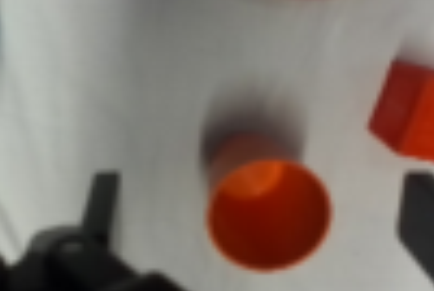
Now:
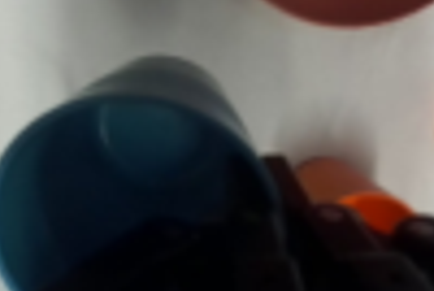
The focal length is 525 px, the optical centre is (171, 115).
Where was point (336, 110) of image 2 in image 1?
[272, 88]
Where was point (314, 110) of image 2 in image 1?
[251, 84]
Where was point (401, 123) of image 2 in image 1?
[333, 111]
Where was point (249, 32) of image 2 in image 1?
out of view
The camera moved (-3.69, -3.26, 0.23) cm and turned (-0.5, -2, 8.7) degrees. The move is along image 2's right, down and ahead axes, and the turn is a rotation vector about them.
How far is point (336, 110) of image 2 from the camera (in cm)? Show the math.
Match in image 1: (272, 88)
Lens distortion: small
With the camera's turn undone = (272, 88) rotated by (0.5, 2, -8.7) degrees = (285, 67)
Disparity in x = 285 − 336 = -51 px
Pixels from centre = 285 − 171 = 114 px
Depth = (focal length × move right − pixels from centre × move ahead) / disparity = (525 × (-3.69) − 114 × 0.23) / (-51) = (-1937.25 − 26.22) / (-51) = -1963.47 / (-51) = 38.5 cm
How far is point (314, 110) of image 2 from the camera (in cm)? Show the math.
Match in image 1: (251, 84)
Lens distortion: small
With the camera's turn undone = (251, 84) rotated by (0.5, 2, -8.7) degrees = (264, 66)
Disparity in x = 264 − 314 = -50 px
Pixels from centre = 264 − 171 = 93 px
Depth = (focal length × move right − pixels from centre × move ahead) / disparity = (525 × (-3.69) − 93 × 0.23) / (-50) = (-1937.25 − 21.39) / (-50) = -1958.64 / (-50) = 39.2 cm
